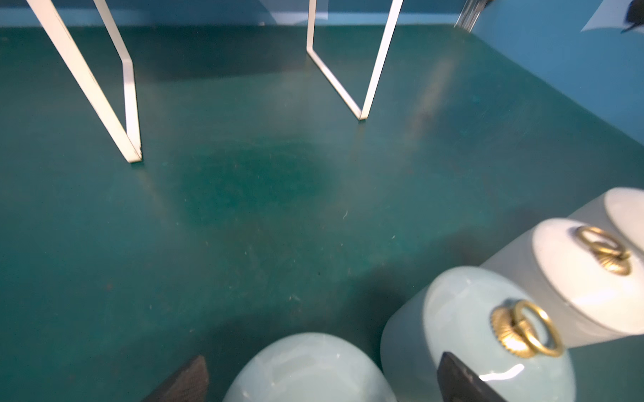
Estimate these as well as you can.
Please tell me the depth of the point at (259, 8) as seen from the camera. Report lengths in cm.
49.2 cm.

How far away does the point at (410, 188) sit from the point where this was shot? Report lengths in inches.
10.8 in.

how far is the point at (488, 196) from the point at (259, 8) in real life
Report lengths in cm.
50.9 cm.

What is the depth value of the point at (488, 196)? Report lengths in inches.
11.2 in.

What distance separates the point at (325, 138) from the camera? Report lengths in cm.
30.3 cm.

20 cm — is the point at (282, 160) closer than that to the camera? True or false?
False.

